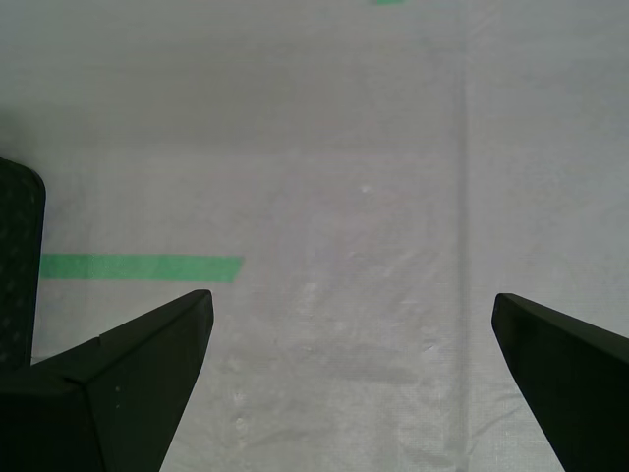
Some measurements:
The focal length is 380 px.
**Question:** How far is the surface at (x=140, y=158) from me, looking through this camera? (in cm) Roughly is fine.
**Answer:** 29

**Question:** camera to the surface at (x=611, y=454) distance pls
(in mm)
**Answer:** 69

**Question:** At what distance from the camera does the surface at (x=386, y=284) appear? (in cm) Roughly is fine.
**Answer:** 27

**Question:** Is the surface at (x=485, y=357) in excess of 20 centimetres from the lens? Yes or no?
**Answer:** Yes

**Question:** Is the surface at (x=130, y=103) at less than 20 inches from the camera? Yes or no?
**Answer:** Yes

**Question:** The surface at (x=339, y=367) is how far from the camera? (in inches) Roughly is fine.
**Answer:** 11

